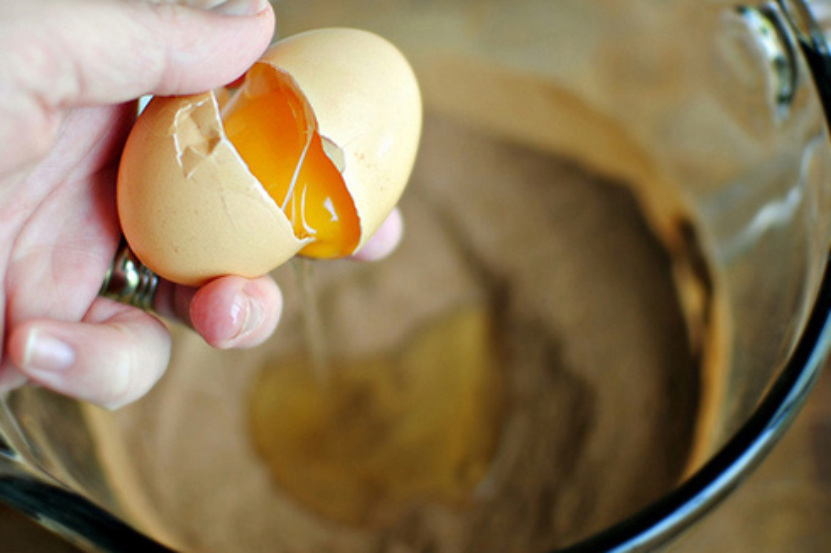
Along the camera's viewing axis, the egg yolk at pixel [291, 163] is 25.9 cm out.
